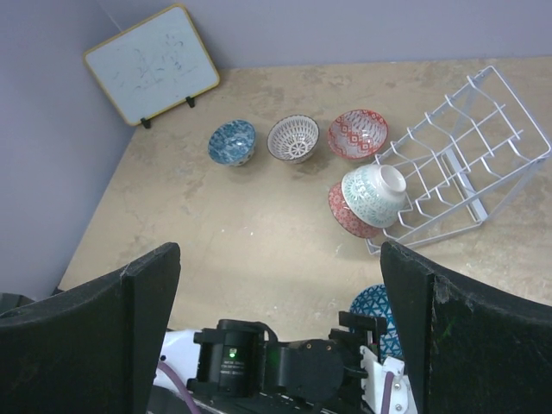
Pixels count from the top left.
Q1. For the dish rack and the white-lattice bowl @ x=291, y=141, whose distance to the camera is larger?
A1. white-lattice bowl

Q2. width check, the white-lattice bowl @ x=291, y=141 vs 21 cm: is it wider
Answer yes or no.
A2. No

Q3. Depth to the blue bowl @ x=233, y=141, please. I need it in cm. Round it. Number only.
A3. 81

